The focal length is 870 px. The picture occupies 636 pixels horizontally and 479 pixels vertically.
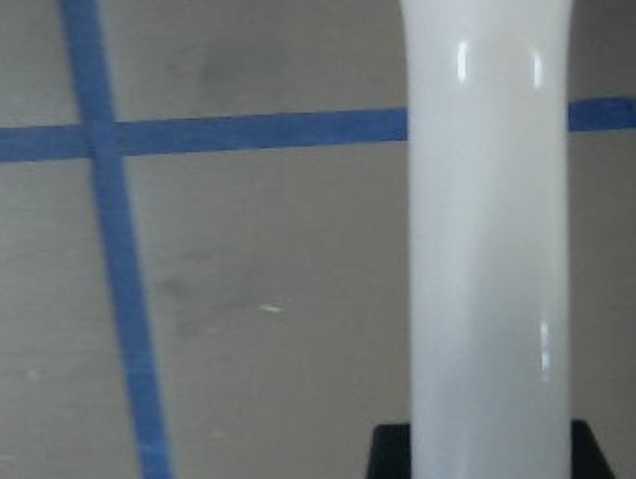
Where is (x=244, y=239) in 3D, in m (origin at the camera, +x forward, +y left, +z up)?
(0.258, 0.021, 0.000)

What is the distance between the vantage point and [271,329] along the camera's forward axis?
271 millimetres

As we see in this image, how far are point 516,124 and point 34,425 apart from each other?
21.0 centimetres

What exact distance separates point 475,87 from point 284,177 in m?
0.129

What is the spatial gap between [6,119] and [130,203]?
0.039 meters

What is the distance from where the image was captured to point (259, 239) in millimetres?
258

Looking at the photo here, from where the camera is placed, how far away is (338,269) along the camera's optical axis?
0.262 metres

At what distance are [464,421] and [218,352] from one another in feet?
0.497

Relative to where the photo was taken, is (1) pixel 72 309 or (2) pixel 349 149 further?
(1) pixel 72 309

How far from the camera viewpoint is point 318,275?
26.3 centimetres

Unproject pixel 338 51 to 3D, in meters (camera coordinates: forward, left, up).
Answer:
(0.233, -0.005, 0.051)

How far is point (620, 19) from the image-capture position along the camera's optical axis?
0.750ft

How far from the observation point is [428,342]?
13.3 centimetres

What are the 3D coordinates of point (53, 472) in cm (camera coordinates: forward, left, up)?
(29.2, 8.2, -7.3)

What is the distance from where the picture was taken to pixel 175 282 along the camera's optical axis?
26.4 centimetres

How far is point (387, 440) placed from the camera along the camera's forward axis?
0.499 feet

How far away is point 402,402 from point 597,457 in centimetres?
14.4

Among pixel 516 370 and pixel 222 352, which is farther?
pixel 222 352

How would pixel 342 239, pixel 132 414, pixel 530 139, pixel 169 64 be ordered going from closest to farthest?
pixel 530 139 < pixel 169 64 < pixel 342 239 < pixel 132 414

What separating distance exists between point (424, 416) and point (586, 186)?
0.451 feet

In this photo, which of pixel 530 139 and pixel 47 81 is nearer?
pixel 530 139

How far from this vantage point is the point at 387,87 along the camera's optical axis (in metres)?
0.238

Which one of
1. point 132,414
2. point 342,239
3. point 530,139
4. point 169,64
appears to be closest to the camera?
point 530,139
